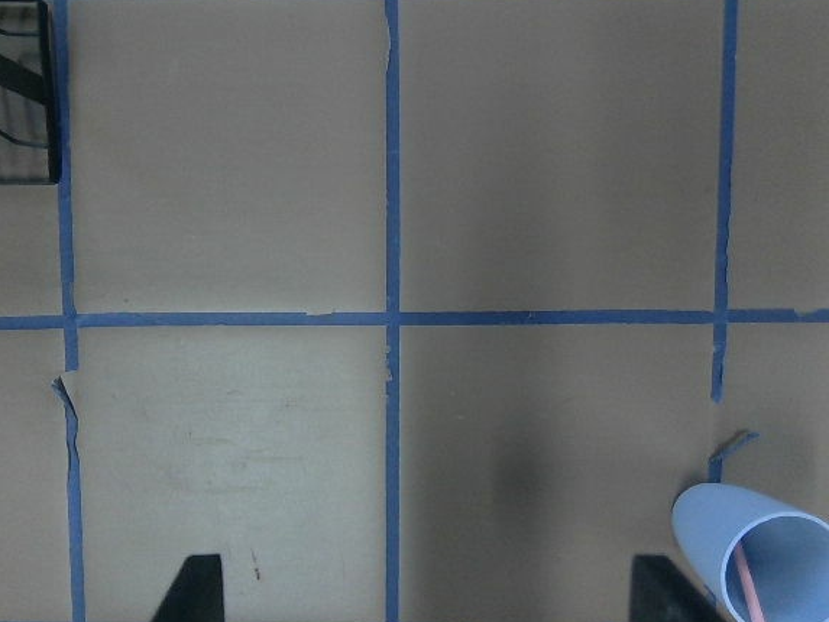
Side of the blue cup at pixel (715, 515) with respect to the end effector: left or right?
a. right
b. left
a
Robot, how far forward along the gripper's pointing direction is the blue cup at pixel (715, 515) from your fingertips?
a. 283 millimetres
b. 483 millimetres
a
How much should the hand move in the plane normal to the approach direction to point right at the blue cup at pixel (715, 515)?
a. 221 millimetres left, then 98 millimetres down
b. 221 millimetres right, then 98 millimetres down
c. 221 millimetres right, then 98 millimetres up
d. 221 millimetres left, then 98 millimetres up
b
